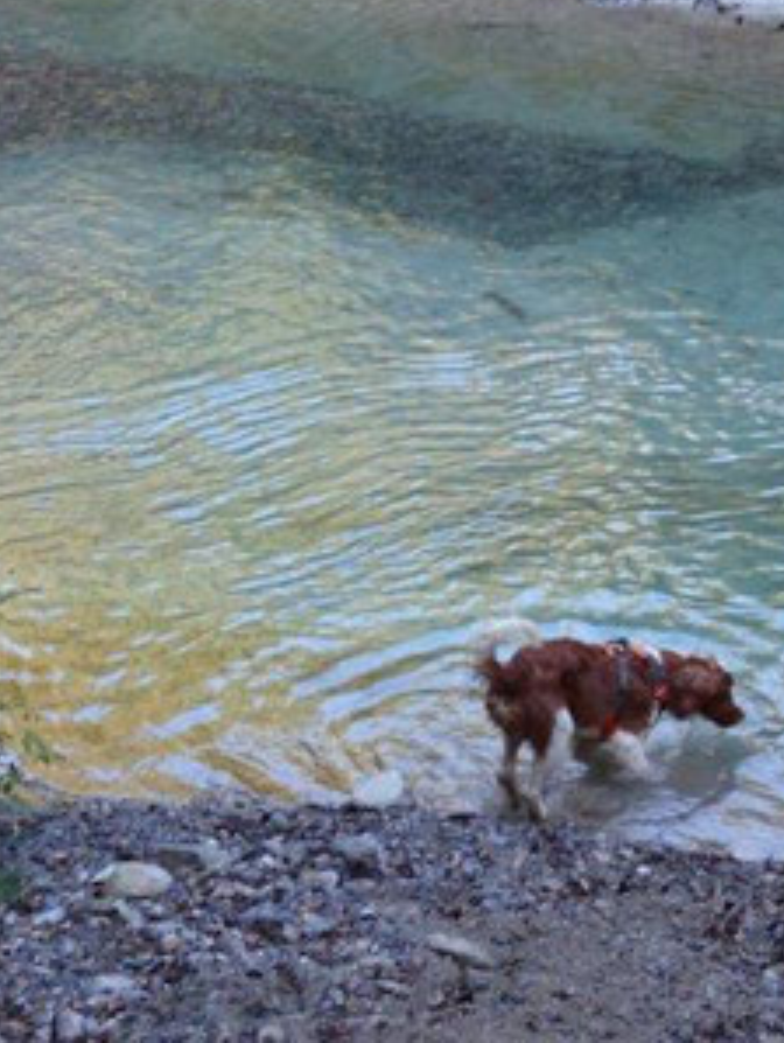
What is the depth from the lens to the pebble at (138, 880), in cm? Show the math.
Edge pixels: (94, 881), (173, 881)
Actual size across the view ≈ 25.6 cm
Size in pixels = 173 - 94 = 79 px
Focal length ≈ 1990 px
Depth = focal length * actual size / size in pixels = 1990 * 25.6 / 79 = 644.9 cm
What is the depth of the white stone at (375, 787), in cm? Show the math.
Edge pixels: (351, 789), (406, 789)
Actual size across the view ≈ 22.0 cm
Size in pixels = 406 - 351 = 55 px
Depth = focal length * actual size / size in pixels = 1990 * 22.0 / 55 = 796.0 cm
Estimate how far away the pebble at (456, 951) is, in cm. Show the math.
Edge pixels: (426, 939), (495, 962)
Actual size across the view ≈ 22.2 cm
Size in pixels = sqrt((495 - 426)^2 + (962 - 939)^2) = 73 px
Depth = focal length * actual size / size in pixels = 1990 * 22.2 / 73 = 605.2 cm
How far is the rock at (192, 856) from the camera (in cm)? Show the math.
Edge pixels: (154, 851), (230, 859)
Actual size across the view ≈ 25.7 cm
Size in pixels = sqrt((230 - 154)^2 + (859 - 851)^2) = 76 px
Depth = focal length * actual size / size in pixels = 1990 * 25.7 / 76 = 672.9 cm
